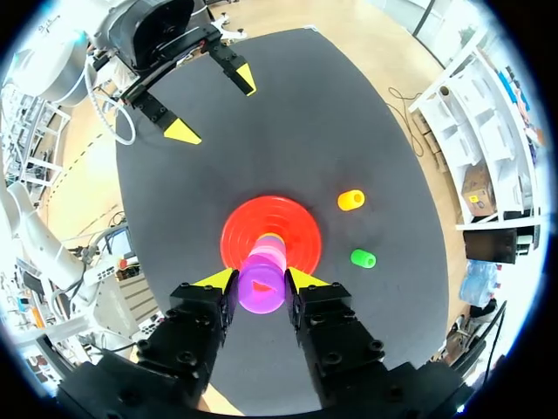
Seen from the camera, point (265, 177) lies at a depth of 32.5 cm.
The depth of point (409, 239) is 29.6 cm.
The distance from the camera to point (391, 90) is 107.8 cm.
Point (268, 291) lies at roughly 9.4 cm from the camera.
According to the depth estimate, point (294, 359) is 28.1 cm from the camera.
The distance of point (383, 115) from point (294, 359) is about 56.7 cm.
